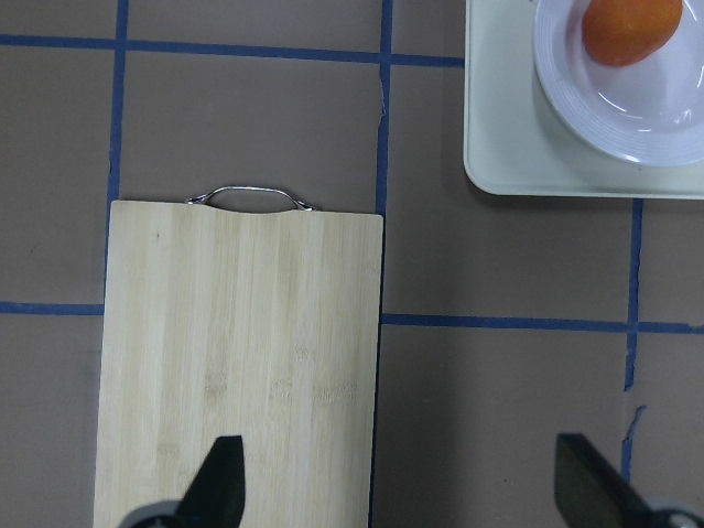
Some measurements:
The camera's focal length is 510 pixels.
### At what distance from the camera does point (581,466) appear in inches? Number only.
5.0

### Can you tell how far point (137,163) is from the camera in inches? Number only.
18.4

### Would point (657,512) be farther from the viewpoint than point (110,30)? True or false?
False

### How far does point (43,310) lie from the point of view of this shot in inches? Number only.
18.2

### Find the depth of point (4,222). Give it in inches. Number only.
18.2

